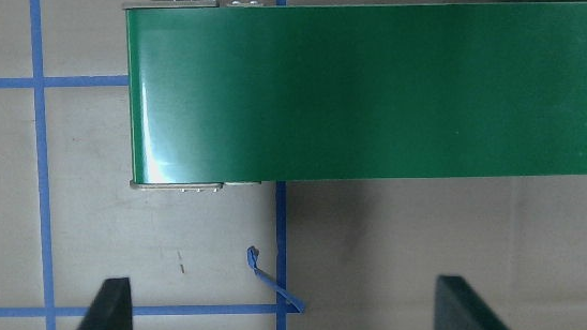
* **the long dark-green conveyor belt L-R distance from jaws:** Right 84 mm
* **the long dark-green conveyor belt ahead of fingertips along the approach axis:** 264 mm
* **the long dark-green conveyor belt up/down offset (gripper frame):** Up 39 mm
